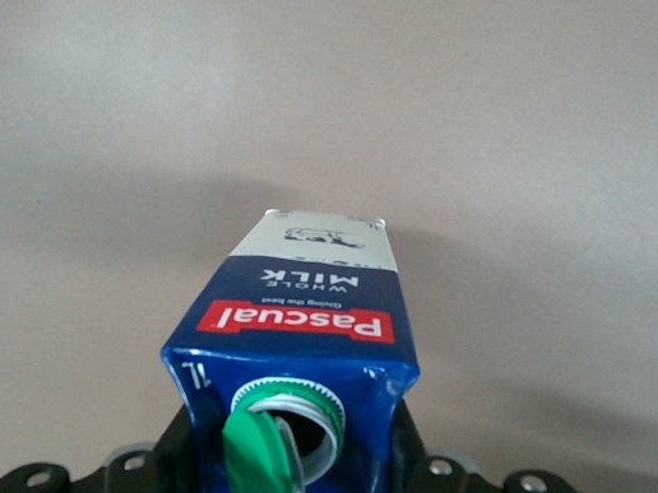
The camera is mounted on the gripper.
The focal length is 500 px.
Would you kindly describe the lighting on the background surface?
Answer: The lighting is soft and somewhat dim, with faint shadows on the plain surface.
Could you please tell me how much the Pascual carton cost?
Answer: I'm sorry, but I can't tell its price from the photo.
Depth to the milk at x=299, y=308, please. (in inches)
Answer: 5.8 inches
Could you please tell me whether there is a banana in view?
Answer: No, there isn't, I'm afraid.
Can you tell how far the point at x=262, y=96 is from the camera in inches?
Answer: 16.4 inches
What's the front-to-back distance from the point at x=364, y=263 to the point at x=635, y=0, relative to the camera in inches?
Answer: 8.1 inches
